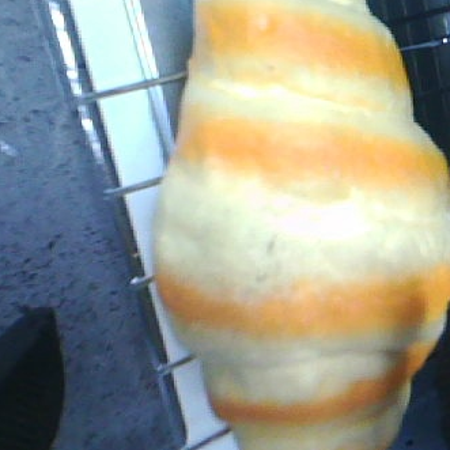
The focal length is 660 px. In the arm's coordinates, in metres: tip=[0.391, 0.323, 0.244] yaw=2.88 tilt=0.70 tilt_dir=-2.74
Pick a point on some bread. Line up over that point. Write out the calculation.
Bread: pixel (317, 249)
Going straight down, the gripper lands at: (194, 332)
Error right in the image ~ 0.018 m
Error up in the image ~ 0.017 m
Image right, in the arm's axes = (cos(yaw), sin(yaw)) = (cos(2.88), sin(2.88)) = (-0.966, 0.259)
Image up, in the arm's axes = (-sin(yaw), cos(yaw)) = (-0.259, -0.966)
Move = error right * image right + error up * image up = 0.018 * (-0.966, 0.259) + 0.017 * (-0.259, -0.966) = (-0.022, -0.012) m
New position = tip + move = (0.391, 0.323) + (-0.022, -0.012) = (0.369, 0.311) m
Distance to move = sqrt((-0.022)**2 + (-0.012)**2) = 0.025 m
Lined up already (within 0.02 m)? 0.025 >= 0.02, so no
